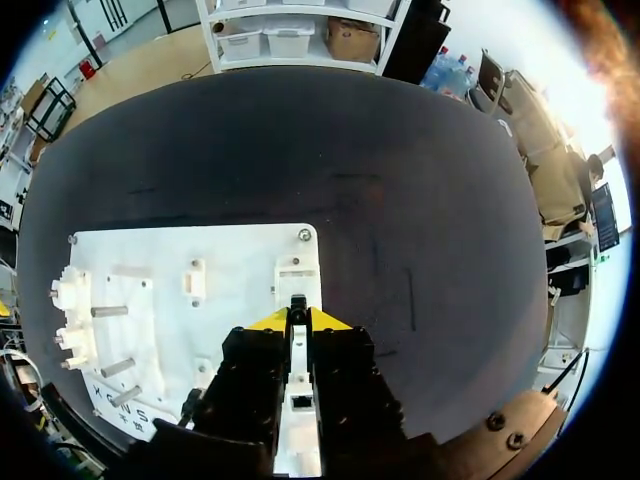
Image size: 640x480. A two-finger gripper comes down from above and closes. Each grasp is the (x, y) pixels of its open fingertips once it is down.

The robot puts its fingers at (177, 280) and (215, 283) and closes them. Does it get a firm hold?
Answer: Yes

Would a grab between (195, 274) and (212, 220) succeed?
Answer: No

